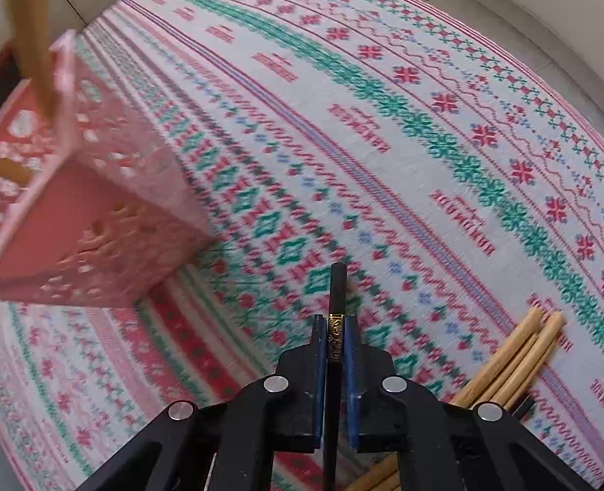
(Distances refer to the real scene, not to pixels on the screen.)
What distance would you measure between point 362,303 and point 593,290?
0.146 m

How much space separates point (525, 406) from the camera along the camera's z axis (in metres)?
0.113

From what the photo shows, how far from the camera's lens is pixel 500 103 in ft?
0.508

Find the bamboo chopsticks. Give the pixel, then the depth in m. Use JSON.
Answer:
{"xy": [511, 358], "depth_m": 0.123}

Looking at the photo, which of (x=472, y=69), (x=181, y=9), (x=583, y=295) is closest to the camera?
(x=583, y=295)

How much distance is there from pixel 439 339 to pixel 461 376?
0.93 inches

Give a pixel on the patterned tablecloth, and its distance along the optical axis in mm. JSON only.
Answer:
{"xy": [437, 149], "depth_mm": 156}

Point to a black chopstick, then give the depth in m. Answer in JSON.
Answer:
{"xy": [338, 287], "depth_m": 0.144}

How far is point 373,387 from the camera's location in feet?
0.260

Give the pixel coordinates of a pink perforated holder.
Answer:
(89, 219)

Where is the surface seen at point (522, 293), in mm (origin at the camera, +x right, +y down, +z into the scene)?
(116, 26, 131)

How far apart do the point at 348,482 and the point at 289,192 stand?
0.529ft

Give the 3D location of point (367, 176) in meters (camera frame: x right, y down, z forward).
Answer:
(0.035, -0.037, 0.159)

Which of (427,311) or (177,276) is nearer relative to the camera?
(427,311)

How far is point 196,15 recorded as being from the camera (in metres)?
0.228

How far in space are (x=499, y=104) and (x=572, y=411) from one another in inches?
7.96

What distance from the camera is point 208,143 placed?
0.183 m

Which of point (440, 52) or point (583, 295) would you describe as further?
point (440, 52)

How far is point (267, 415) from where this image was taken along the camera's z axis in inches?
2.71

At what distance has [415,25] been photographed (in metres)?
0.181

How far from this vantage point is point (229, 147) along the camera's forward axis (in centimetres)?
17.9
